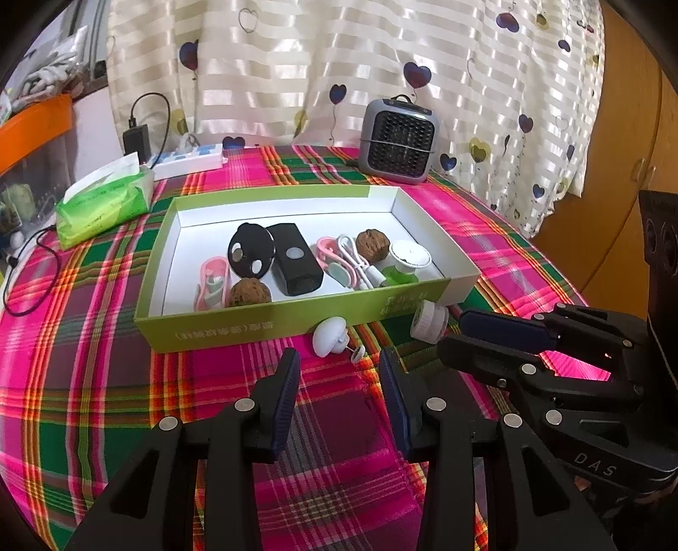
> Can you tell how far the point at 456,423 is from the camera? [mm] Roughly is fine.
66 mm.
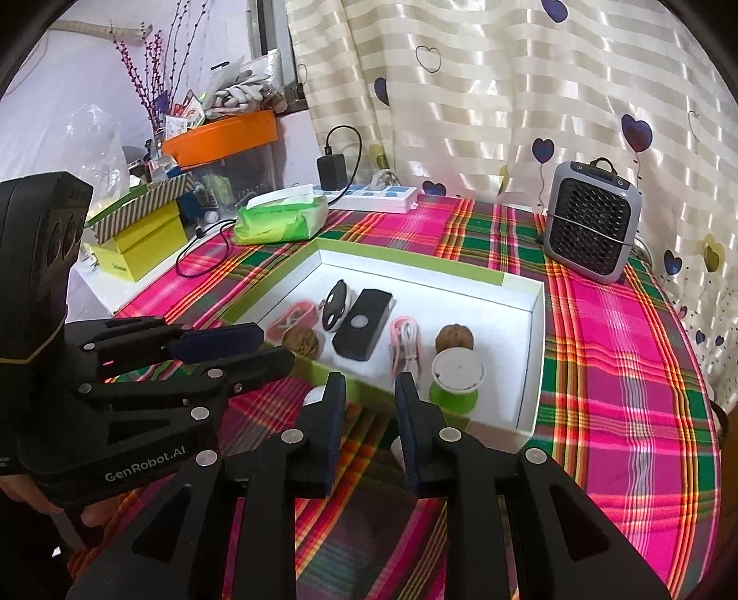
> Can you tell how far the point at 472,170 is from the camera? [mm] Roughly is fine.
439 mm.
